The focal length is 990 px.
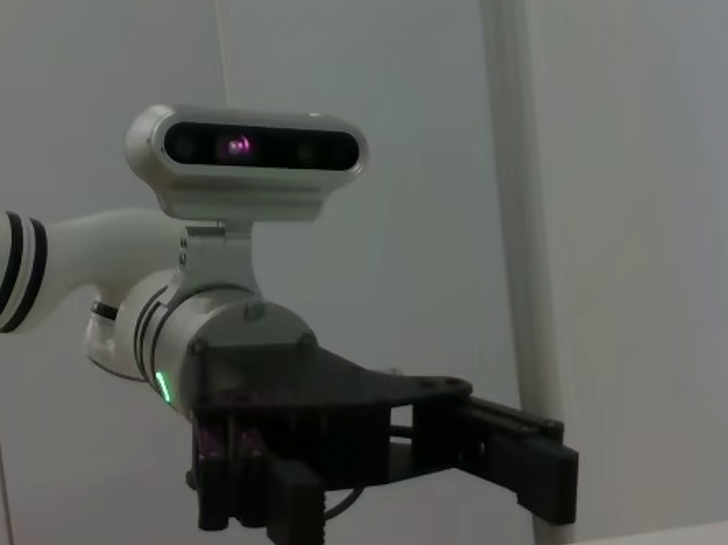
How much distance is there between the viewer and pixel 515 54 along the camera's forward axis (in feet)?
4.10

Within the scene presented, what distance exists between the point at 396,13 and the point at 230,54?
0.22m

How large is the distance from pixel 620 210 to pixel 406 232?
35.2cm

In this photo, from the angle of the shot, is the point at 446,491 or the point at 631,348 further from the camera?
the point at 446,491

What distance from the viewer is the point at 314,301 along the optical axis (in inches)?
50.78

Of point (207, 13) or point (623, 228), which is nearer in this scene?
point (623, 228)

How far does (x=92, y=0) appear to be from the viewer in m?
1.23

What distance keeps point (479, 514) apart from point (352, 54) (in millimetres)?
612

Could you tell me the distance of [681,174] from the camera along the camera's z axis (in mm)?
868

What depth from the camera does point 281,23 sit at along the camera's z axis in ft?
4.13

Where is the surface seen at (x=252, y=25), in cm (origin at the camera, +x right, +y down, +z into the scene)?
(-14.1, -31.3, 125.7)

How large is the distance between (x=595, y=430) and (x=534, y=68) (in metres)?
0.43

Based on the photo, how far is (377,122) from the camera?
1.28 meters

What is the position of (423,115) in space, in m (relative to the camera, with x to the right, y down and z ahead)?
(0.076, -0.203, 1.278)

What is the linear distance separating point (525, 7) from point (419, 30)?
0.14m

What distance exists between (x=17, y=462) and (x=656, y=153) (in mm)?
849

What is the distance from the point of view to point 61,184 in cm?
124.7

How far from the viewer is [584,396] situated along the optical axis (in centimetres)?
115.6

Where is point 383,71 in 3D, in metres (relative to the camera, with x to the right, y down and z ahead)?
(0.025, -0.259, 1.270)

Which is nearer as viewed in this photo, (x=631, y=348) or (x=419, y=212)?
(x=631, y=348)

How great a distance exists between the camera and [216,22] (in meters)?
1.25
